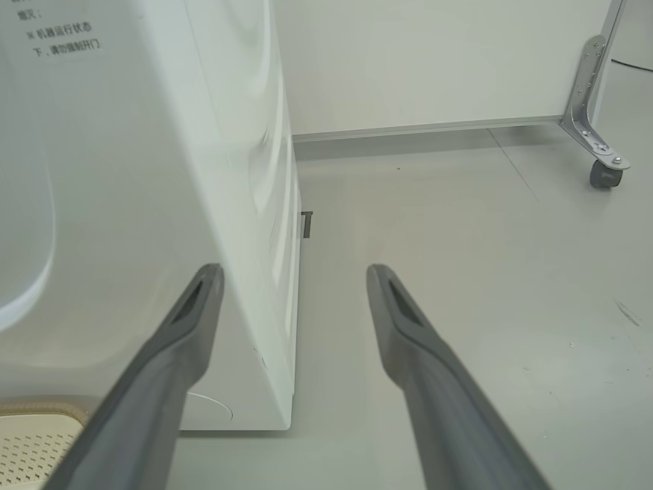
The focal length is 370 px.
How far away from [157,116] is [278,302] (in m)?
0.262

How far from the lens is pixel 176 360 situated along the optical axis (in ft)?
0.238

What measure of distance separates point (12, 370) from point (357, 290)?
0.448 m

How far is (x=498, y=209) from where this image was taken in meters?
0.724

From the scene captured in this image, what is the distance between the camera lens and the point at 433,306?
0.558m

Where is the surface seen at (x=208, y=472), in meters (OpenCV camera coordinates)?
(-0.133, 0.257, 0.387)

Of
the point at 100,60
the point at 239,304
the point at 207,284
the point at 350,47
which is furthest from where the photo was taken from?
the point at 350,47

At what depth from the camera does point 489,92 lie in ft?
2.542

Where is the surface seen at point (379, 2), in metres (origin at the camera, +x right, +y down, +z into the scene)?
(0.086, -0.408, 0.656)

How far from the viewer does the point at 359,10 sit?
0.663m

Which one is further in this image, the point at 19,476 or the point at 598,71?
the point at 598,71

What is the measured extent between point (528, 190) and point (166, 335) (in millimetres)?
811

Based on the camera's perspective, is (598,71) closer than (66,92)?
No

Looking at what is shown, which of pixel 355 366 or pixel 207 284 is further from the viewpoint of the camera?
pixel 355 366

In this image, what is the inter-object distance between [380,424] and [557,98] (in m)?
0.727

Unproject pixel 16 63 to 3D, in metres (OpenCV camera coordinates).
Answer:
(-0.130, -0.077, 0.141)

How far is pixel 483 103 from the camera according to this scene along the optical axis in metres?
0.790

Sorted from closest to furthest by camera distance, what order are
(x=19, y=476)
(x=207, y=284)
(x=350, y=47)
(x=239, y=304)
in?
(x=207, y=284)
(x=239, y=304)
(x=19, y=476)
(x=350, y=47)

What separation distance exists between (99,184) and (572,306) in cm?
60.2

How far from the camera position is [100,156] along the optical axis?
0.172 meters

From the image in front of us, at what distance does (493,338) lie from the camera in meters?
0.513

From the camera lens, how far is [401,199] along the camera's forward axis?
0.763 metres

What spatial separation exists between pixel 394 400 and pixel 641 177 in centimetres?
68.6
